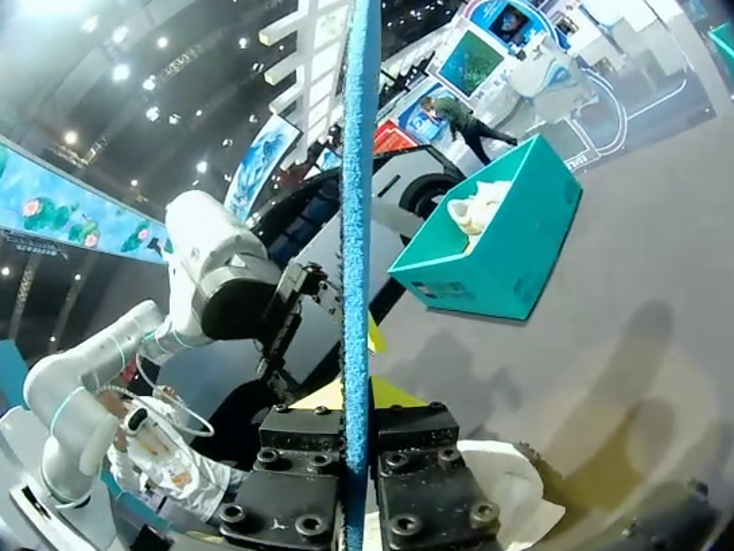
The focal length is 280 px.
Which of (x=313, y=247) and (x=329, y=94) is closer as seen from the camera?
(x=313, y=247)

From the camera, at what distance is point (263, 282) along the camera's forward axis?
0.25 meters

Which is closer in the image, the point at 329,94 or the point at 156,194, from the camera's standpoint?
the point at 156,194

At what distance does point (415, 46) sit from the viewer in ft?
21.09

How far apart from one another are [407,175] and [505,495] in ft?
9.57

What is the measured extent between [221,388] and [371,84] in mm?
2801

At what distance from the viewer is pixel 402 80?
6.66m

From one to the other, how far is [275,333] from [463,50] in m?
7.46

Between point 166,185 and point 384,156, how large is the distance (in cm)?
529.4

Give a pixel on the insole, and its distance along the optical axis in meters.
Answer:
(356, 235), 0.069 meters

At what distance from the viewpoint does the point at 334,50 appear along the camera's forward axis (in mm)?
5807

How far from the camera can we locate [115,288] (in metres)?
5.02

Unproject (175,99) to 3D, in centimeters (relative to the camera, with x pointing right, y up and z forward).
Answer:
(-368.3, 344.4, 382.8)

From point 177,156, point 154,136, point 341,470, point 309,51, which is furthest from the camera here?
point 309,51

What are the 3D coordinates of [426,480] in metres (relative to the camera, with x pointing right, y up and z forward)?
(0.016, -0.053, 0.059)

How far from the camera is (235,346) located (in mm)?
2343

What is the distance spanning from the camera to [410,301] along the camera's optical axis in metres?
0.87

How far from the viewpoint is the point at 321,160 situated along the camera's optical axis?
659.4 centimetres
